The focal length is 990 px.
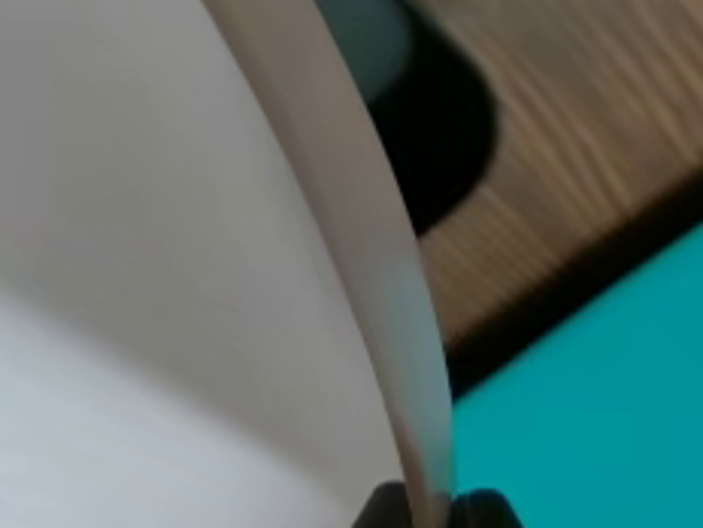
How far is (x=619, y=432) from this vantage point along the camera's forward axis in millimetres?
323

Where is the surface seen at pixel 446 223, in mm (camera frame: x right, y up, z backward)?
(26, 11, -262)

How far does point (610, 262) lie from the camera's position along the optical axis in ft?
0.916

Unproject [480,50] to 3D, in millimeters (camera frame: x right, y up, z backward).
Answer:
(31, 51, -231)

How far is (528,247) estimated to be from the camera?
0.891 feet

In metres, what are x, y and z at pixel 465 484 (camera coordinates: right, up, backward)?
(0.038, -0.071, -0.326)

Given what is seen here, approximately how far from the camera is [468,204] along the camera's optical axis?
25.9cm

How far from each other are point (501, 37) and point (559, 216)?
59 millimetres

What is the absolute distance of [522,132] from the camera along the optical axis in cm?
24.7

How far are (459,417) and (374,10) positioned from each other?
0.452ft

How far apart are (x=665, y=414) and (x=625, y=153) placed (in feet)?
0.351

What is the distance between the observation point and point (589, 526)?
1.161 feet

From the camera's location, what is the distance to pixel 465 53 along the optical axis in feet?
0.758

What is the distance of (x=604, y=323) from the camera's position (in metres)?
0.290

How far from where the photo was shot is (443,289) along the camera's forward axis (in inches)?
10.88

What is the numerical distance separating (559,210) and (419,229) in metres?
0.039
